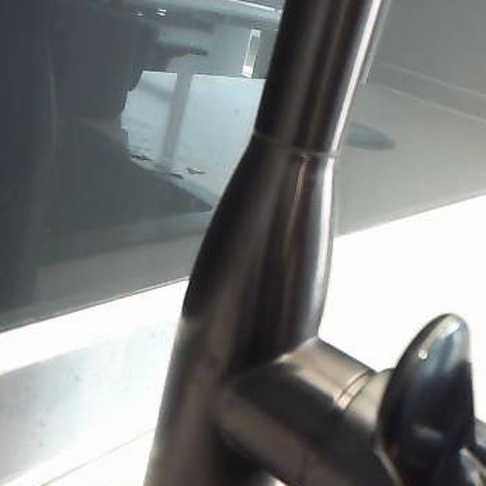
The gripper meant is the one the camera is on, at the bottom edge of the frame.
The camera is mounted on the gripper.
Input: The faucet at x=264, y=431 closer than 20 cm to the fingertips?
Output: yes
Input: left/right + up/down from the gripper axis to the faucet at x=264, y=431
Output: 0.5 cm right, 5.1 cm down
